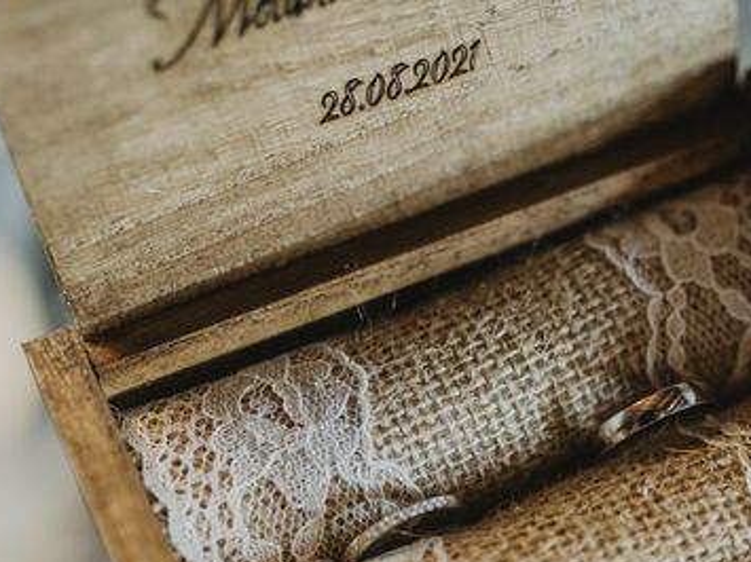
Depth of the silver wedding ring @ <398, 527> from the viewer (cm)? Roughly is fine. 28 cm
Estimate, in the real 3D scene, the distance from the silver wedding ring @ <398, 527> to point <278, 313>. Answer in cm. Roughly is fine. 4 cm
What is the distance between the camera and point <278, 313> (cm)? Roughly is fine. 29 cm
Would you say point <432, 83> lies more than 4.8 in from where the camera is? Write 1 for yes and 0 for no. 1
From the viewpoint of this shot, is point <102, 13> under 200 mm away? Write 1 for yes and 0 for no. 0
